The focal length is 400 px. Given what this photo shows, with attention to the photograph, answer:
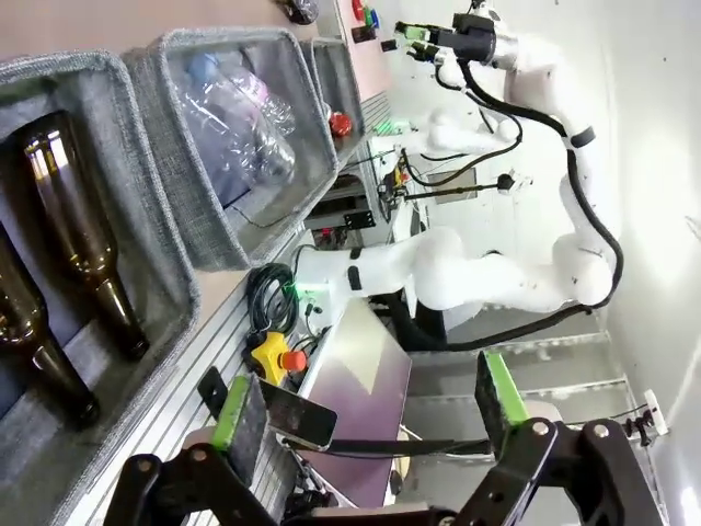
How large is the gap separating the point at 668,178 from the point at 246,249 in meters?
2.920

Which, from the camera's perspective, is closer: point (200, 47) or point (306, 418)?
point (200, 47)

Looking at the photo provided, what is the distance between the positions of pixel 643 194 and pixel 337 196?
7.705 feet

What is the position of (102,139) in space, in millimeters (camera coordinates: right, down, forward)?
(-176, -92, 233)

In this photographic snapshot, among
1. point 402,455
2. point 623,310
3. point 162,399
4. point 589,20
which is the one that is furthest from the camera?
point 623,310

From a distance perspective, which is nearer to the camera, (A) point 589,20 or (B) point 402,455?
(B) point 402,455

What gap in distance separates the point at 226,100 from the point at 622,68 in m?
3.356

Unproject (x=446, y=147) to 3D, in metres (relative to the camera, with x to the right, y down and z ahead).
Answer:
(0.466, -0.598, 1.854)

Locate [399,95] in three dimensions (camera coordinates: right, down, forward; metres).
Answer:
(0.396, -1.433, 3.065)

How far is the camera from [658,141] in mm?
2121

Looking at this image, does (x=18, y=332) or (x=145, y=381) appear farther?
(x=145, y=381)

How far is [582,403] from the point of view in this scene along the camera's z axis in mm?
2546

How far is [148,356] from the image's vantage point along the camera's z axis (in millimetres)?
270

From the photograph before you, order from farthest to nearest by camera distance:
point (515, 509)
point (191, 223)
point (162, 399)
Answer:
point (162, 399) → point (191, 223) → point (515, 509)

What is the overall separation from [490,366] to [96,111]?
283 millimetres

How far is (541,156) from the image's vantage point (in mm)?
2906

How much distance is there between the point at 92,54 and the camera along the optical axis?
0.625ft

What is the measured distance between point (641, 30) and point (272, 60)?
3046mm

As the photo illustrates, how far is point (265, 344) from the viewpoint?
71.4 cm

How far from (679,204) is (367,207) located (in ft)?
6.924

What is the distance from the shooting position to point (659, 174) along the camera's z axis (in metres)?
2.176

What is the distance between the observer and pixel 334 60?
30.33 inches

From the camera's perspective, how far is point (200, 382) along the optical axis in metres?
0.582
